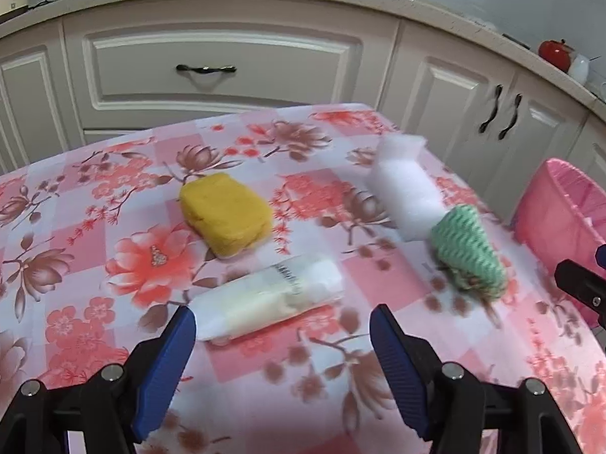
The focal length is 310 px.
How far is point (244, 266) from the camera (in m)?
0.221
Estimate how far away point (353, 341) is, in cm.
18.8
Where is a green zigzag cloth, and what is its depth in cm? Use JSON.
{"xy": [470, 249], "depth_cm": 20.7}
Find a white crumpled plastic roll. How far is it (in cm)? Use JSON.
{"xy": [267, 297], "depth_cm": 17.0}
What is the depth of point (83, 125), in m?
0.656
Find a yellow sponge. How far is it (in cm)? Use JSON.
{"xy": [225, 214], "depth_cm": 21.3}
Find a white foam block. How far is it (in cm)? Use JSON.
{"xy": [405, 195], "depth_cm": 25.5}
